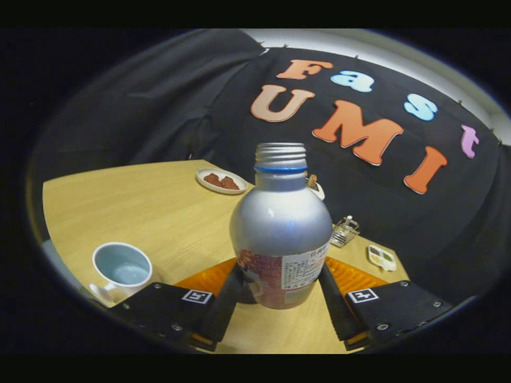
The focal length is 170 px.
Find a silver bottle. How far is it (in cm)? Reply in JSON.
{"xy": [280, 229], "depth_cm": 9.0}
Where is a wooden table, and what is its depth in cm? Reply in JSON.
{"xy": [144, 207], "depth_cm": 35.5}
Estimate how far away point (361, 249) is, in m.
0.679
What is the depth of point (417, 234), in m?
0.681
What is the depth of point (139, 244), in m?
0.251
